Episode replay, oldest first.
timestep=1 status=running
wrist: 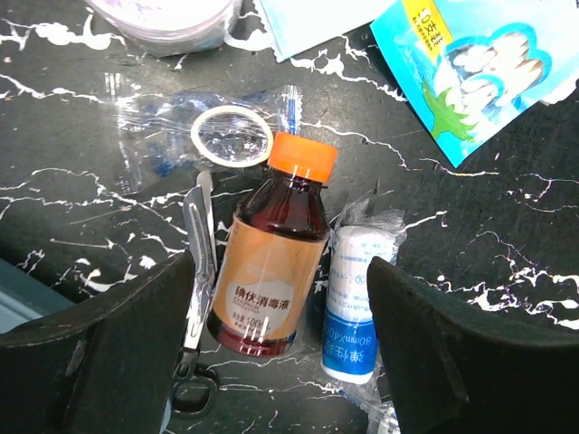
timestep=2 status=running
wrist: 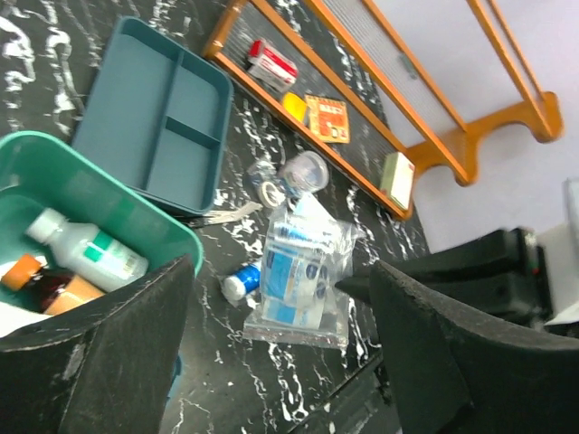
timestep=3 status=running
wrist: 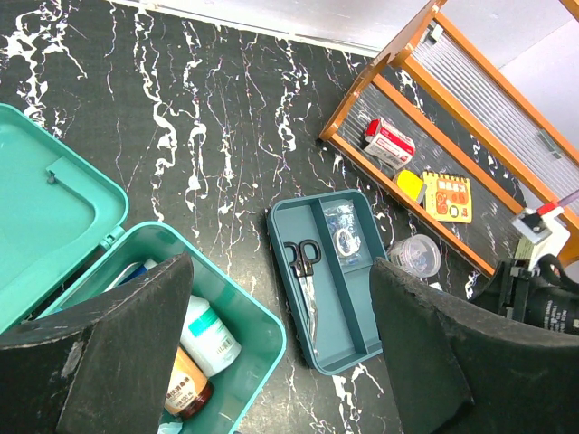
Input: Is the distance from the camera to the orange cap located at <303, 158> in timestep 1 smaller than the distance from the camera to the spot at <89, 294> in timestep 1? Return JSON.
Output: {"result": true}
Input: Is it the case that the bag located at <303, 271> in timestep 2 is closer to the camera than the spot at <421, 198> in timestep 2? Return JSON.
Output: {"result": true}
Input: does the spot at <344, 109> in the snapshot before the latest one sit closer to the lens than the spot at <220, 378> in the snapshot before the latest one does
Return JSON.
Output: {"result": false}
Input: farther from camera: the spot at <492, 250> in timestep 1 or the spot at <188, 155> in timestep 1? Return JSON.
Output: {"result": "spot at <492, 250> in timestep 1"}
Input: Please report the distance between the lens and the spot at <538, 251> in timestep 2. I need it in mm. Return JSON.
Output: {"result_mm": 216}
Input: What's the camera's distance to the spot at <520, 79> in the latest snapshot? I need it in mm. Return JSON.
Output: {"result_mm": 792}
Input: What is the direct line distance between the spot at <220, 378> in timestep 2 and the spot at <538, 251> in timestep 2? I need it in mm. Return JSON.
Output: {"result_mm": 343}
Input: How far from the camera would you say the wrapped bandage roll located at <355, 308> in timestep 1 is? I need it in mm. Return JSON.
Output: {"result_mm": 180}
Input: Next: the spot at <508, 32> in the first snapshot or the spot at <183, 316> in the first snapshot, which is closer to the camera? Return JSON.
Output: {"result": "spot at <183, 316> in the first snapshot"}
